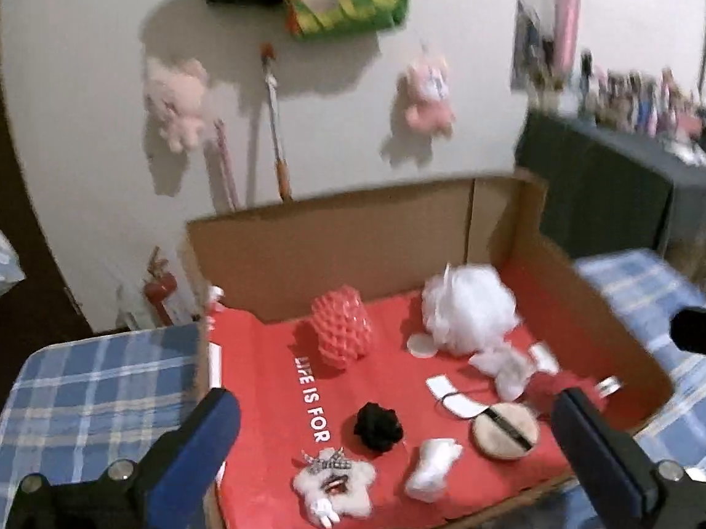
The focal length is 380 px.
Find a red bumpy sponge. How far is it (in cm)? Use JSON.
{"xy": [338, 330], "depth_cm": 32.2}
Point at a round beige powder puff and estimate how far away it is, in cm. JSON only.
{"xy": [503, 429], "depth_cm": 28.3}
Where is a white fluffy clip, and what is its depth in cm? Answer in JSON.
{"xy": [335, 483], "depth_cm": 24.5}
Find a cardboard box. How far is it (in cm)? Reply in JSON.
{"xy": [369, 232], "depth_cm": 36.4}
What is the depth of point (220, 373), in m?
0.29
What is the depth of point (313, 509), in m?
0.22
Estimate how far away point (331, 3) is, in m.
0.72
